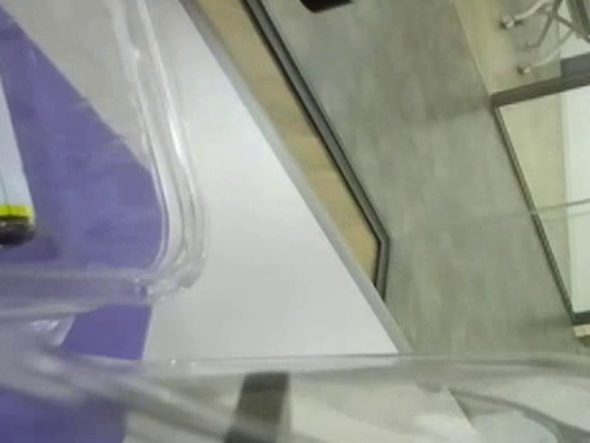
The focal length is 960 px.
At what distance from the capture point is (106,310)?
1.100 feet

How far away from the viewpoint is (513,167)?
4.96 m

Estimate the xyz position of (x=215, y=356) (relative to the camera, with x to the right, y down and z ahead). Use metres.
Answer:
(-0.033, 0.056, 0.398)

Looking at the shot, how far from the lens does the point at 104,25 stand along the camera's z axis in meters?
0.38

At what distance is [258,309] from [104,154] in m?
0.12

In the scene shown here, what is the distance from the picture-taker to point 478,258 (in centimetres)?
390.4

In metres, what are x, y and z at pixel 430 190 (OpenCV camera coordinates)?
(0.493, -0.109, 3.457)

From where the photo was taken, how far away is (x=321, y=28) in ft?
8.99

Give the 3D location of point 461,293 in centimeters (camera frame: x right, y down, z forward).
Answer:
(62.8, 27.3, 355.0)

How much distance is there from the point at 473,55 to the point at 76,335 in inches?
174.49

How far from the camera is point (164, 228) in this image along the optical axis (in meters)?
0.38

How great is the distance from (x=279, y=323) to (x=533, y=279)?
456.0 cm

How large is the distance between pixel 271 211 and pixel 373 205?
240.0 cm

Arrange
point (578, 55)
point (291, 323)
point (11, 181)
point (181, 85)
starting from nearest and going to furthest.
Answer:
point (11, 181), point (181, 85), point (291, 323), point (578, 55)

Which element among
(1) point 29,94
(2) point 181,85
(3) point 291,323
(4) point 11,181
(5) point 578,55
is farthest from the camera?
(5) point 578,55

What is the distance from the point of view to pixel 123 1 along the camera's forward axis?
0.39m

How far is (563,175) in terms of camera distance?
4.89 m

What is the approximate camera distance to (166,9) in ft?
1.38

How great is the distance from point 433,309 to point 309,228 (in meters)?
2.75

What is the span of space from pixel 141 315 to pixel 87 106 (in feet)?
0.25

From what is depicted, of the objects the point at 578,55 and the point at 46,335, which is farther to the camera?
the point at 578,55

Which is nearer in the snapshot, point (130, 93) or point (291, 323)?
point (130, 93)
